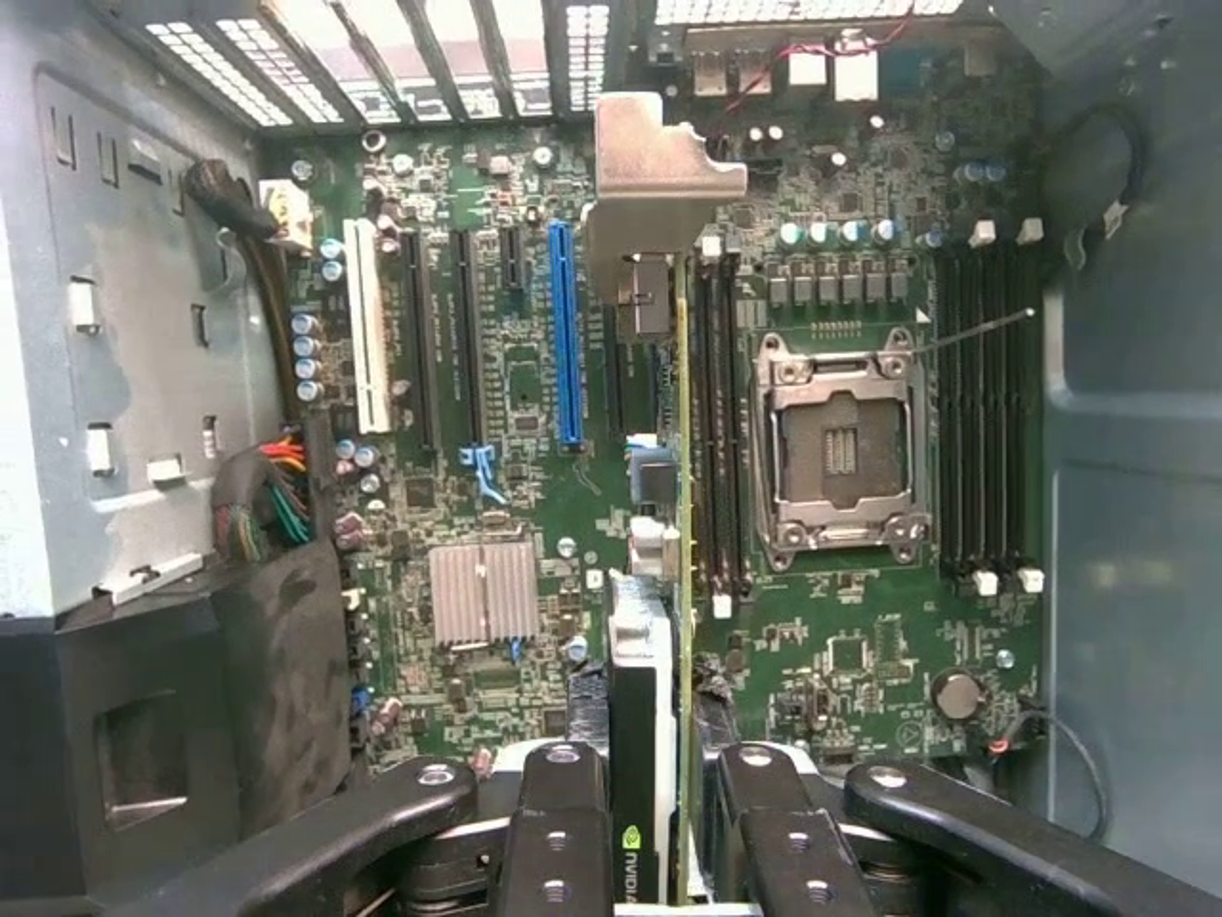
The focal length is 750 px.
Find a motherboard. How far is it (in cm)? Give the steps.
Pixel: (489, 400)
Edges: (336, 467), (1038, 389)
Span in the image = √((1038 - 336)² + (467 - 389)²) = 706 px
True span ≈ 30.3 cm
Depth = focal length · true span / span in the image = 750 · 30.3 / 706 = 32.2 cm
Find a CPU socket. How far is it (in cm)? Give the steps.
Pixel: (837, 434)
Edges: (836, 354), (843, 547)
Span in the image = √((843 - 836)² + (547 - 354)²) = 193 px
True span ≈ 8.3 cm
Depth = focal length · true span / span in the image = 750 · 8.3 / 193 = 32.3 cm
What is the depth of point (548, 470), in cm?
32.4
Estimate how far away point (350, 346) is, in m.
0.32
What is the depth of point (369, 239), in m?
0.30
